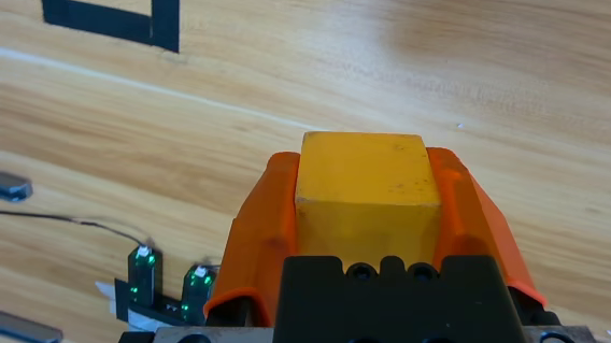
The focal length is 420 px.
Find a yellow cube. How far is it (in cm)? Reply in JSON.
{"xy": [367, 199], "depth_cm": 11.7}
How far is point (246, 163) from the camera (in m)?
0.303
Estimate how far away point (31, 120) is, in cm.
32.8
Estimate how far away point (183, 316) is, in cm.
36.7
